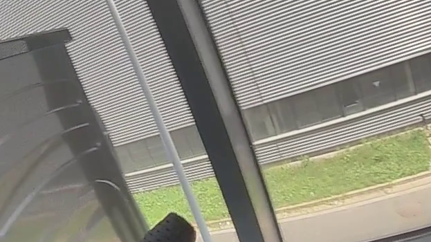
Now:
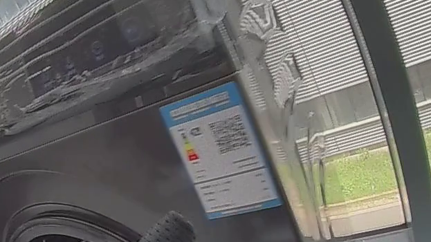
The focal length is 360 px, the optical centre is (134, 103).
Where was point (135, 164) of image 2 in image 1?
out of view
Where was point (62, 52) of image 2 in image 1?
out of view
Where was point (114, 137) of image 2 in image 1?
out of view
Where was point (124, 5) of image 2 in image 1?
out of view
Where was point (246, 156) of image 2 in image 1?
out of view
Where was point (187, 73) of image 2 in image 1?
out of view
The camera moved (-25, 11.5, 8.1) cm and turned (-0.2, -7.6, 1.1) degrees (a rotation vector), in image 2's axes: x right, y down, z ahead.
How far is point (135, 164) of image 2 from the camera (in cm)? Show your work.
Match in image 1: out of view, so can't triangulate
Estimated depth ≈ 32.5 cm
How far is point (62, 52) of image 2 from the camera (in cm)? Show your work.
Match in image 1: out of view, so can't triangulate
Estimated depth ≈ 32.1 cm
